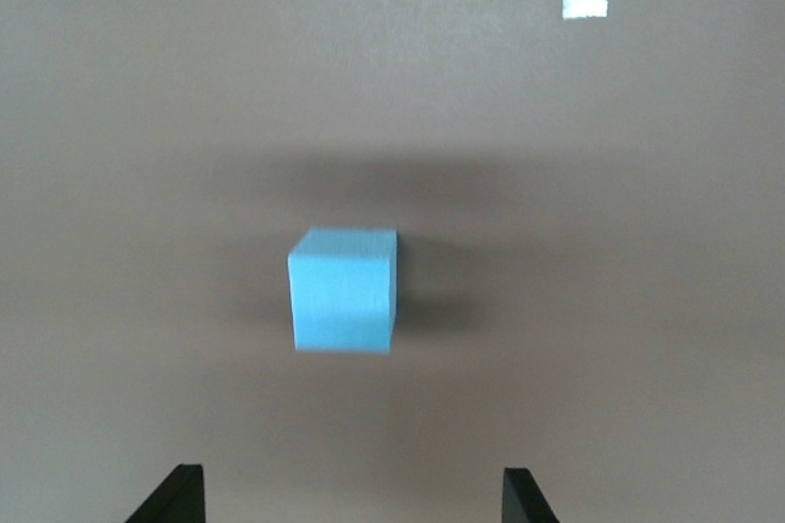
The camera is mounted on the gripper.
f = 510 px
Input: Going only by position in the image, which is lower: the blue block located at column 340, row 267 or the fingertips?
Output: the fingertips
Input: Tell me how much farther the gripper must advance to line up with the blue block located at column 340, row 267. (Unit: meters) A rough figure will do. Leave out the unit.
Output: 0.13
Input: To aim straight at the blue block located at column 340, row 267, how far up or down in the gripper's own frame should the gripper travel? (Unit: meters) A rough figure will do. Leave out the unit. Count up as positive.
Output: +0.06
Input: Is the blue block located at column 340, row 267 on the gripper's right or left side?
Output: left
